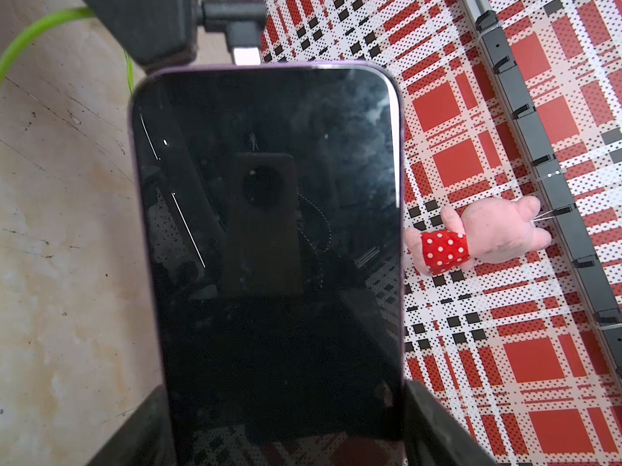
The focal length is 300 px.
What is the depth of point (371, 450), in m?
0.09
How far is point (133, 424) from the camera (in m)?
0.07
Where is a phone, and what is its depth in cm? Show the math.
Position in the image: (269, 147)
Edge pixels: (152, 286), (400, 285)
Apparent size = √((400 − 152)² + (286 − 285)²) = 248 px
Physical size ≈ 7.1 cm
Distance from the camera = focal length × physical size / apparent size = 300 × 7.1 / 248 = 8.6 cm
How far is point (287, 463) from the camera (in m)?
0.09
